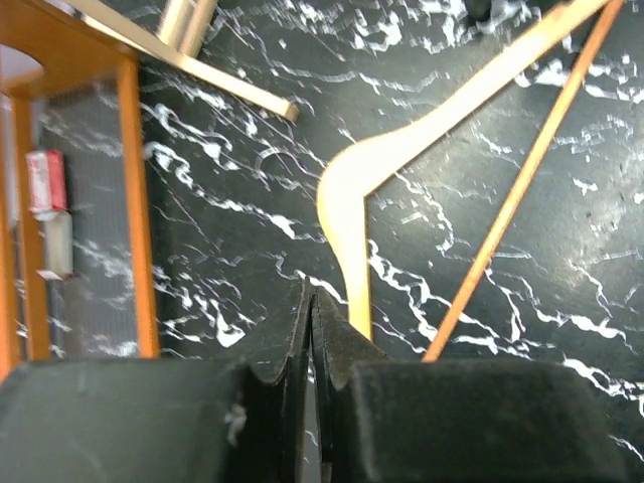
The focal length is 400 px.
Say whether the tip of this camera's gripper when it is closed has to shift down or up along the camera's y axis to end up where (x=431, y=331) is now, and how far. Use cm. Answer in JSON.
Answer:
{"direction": "down", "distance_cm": 5.4}

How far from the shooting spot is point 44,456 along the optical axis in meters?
0.030

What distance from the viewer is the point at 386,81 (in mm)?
337

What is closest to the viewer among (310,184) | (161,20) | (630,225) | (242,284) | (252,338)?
(252,338)

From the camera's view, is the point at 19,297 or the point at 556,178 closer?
the point at 556,178

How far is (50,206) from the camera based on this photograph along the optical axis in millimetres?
452

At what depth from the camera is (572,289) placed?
29.3 cm

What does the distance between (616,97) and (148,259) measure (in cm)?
42.7

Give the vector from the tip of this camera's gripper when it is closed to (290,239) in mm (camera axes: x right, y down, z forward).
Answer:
(-21, -23, 223)

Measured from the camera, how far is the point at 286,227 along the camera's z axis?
37.3 centimetres

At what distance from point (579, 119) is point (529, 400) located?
0.329 meters

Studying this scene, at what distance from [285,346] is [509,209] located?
275 millimetres

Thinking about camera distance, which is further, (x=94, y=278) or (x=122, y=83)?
(x=94, y=278)

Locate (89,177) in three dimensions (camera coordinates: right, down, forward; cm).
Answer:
(-26.3, -7.8, 45.7)

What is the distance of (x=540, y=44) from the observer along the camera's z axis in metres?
0.296

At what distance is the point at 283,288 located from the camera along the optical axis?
377 mm

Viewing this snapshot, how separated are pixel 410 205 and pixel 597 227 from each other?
13.7 cm

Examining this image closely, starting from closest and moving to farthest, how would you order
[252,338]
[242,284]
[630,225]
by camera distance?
[252,338] < [630,225] < [242,284]

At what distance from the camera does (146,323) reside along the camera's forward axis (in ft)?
1.329

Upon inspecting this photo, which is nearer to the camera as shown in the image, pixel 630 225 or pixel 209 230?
pixel 630 225

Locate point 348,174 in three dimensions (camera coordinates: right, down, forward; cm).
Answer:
(3.0, -6.2, 35.1)

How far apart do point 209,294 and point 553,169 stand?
0.327 m

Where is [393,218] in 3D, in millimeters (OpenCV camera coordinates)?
(68, -22, 338)

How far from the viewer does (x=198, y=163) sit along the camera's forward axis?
40.6 cm

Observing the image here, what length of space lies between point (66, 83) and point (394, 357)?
509 mm

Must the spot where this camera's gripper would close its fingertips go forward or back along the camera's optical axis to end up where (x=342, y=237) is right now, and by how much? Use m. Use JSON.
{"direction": "forward", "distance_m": 0.205}

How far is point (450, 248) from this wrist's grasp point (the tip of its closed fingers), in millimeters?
207
